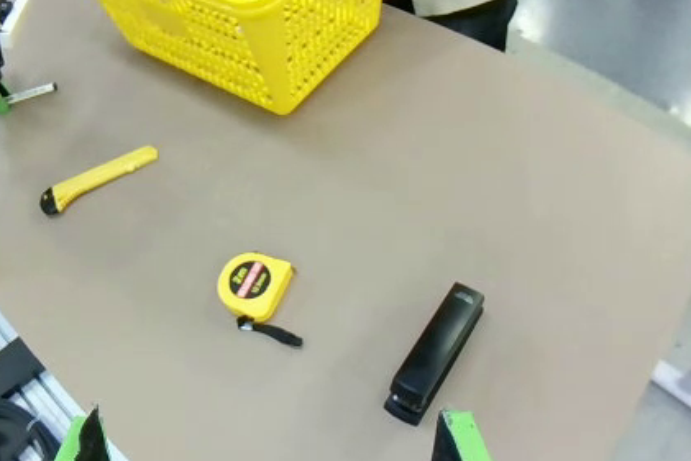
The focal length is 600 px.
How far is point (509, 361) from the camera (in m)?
0.467
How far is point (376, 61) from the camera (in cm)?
66.8
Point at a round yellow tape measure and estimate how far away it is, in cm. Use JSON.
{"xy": [255, 279], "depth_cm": 53.0}
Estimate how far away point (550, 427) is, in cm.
43.1
